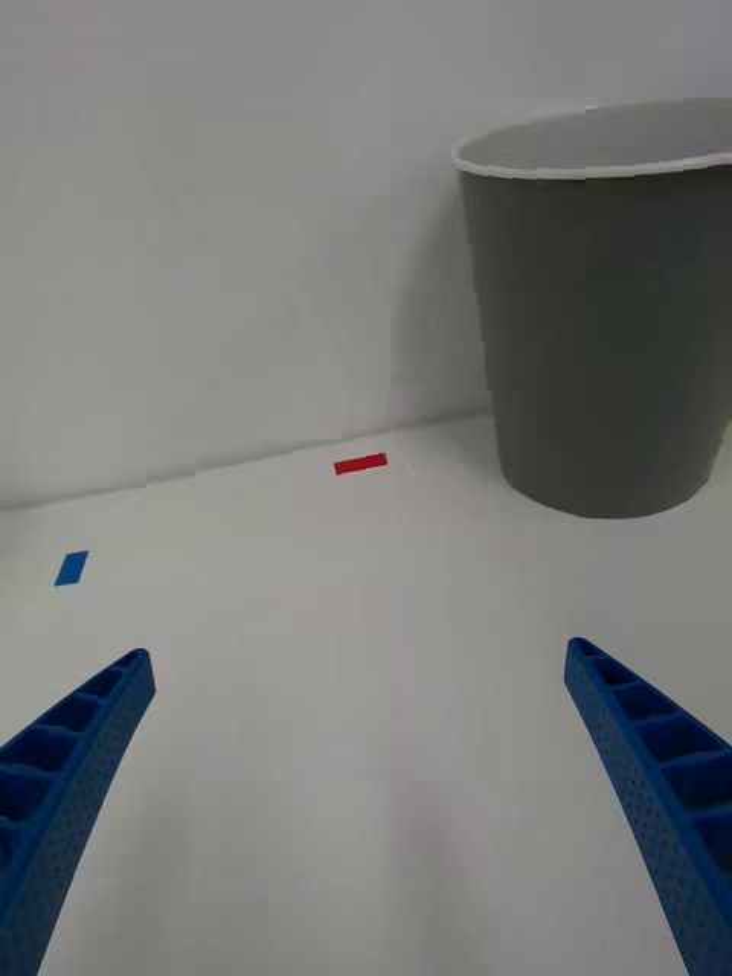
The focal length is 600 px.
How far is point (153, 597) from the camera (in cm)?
42.7
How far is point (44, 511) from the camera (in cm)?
53.6
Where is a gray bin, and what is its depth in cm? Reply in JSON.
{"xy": [601, 313], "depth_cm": 32.1}
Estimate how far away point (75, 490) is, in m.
0.54
